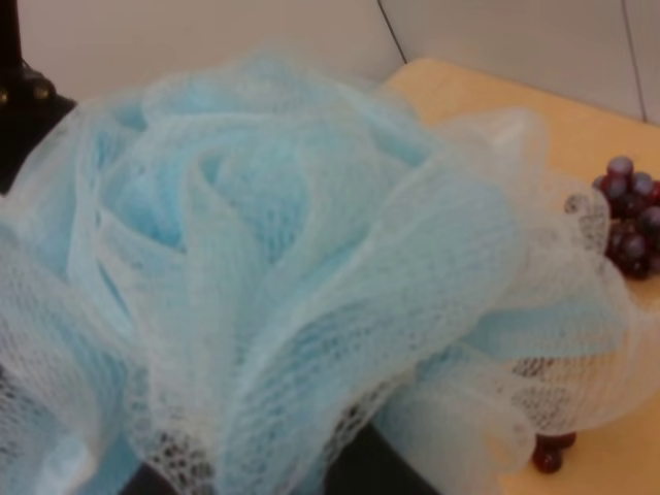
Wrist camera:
Depth of pixel (627,203) from the viewer in centimeters? Just the number. -> 44.3
Please tell me the depth of pixel (576,440) as seen from the camera. (Unit: centimeters) Just the number. -> 42.3
I need to know which is nearer the camera, pixel (619,98) or pixel (637,268). -> pixel (637,268)
